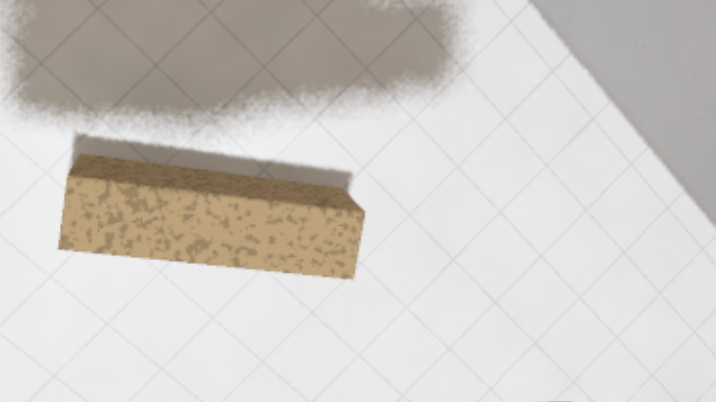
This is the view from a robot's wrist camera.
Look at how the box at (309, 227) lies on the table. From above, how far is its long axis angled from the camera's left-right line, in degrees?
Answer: Roughly 10°
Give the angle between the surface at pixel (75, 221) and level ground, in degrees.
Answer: Roughly 0°
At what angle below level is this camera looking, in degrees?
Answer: Roughly 73°
